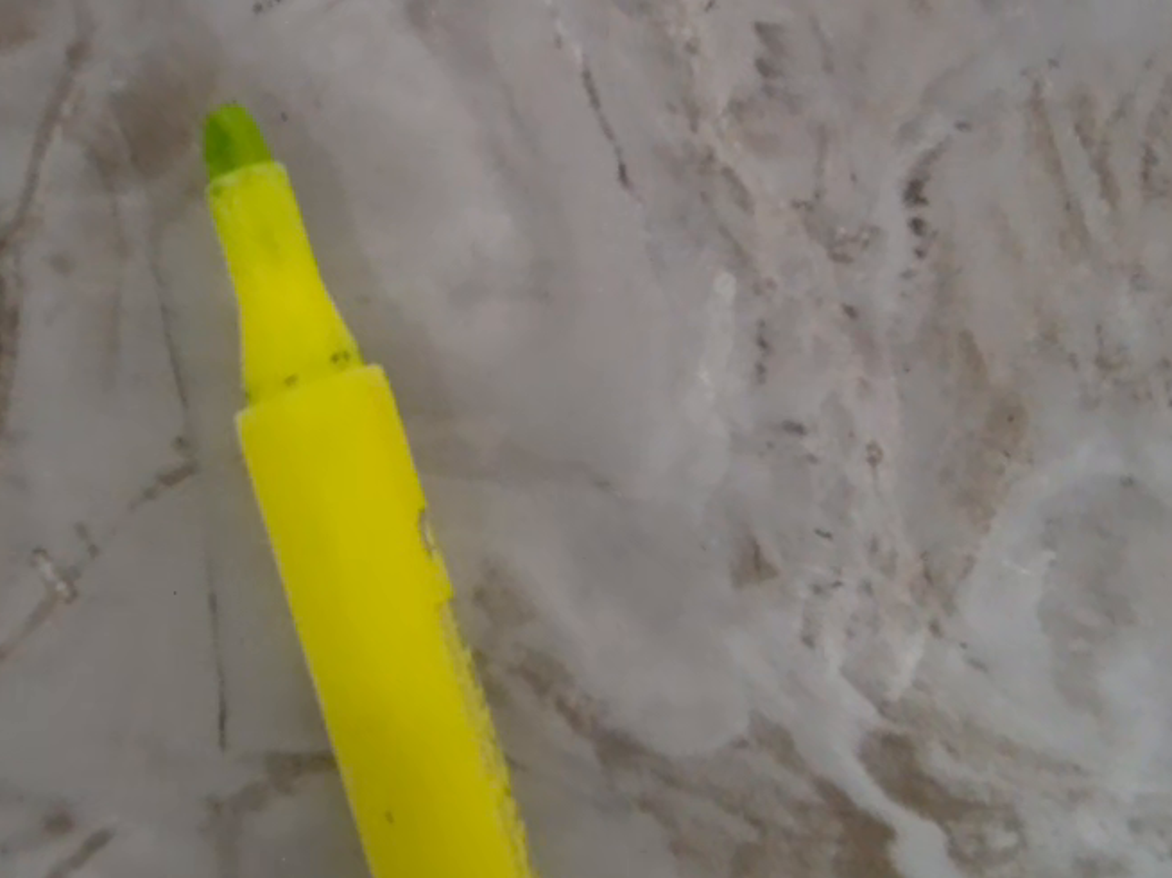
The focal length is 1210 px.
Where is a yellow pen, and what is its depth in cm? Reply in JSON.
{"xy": [423, 769], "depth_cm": 10.9}
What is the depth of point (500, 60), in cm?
12.9
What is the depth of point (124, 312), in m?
0.118
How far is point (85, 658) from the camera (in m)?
0.115
